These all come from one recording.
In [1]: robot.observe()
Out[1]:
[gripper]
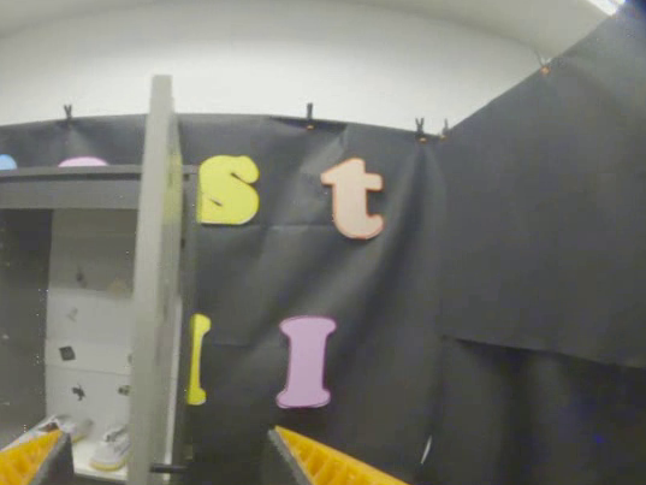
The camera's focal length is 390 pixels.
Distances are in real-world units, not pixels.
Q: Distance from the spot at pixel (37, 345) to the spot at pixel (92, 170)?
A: 50.3 centimeters
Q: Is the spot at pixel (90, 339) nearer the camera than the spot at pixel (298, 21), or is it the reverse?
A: The spot at pixel (90, 339)
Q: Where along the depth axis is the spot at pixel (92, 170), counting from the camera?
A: 57.1 centimeters
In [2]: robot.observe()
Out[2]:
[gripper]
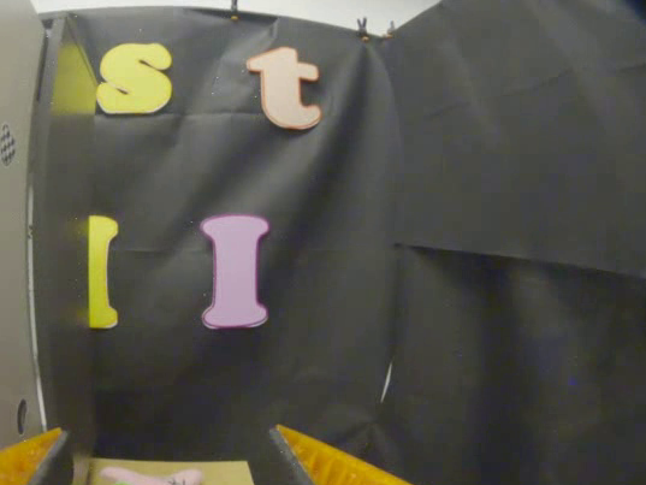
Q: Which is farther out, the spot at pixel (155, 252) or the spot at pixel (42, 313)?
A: The spot at pixel (155, 252)
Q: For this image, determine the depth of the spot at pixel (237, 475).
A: 77.2 centimeters
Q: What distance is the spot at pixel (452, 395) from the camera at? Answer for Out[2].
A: 81.3 centimeters
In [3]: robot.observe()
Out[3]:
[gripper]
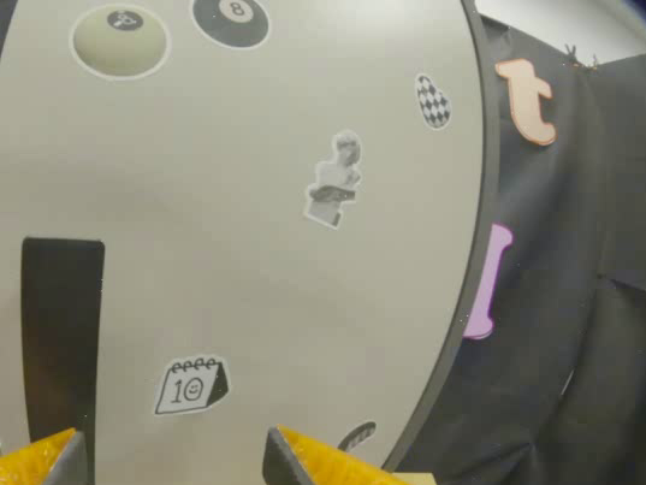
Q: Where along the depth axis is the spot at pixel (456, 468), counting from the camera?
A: 94.7 centimeters
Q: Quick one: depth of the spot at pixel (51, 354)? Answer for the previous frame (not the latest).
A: 34.2 centimeters
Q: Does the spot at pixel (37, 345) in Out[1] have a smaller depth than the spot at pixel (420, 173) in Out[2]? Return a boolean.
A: True
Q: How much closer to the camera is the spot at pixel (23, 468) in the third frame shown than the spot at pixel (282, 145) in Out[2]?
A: 84.6 centimeters
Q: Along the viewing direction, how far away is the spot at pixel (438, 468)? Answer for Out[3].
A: 94.6 centimeters
